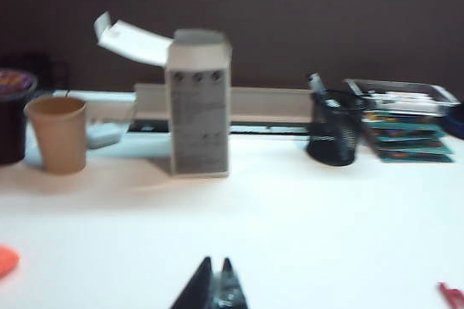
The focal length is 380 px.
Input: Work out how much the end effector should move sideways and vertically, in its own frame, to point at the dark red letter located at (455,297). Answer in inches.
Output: To line the gripper up with the dark red letter located at (455,297) in its own frame, it should move 8.0 in right and 10.1 in down.
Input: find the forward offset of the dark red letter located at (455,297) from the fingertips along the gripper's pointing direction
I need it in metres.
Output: The dark red letter located at (455,297) is 0.182 m ahead.
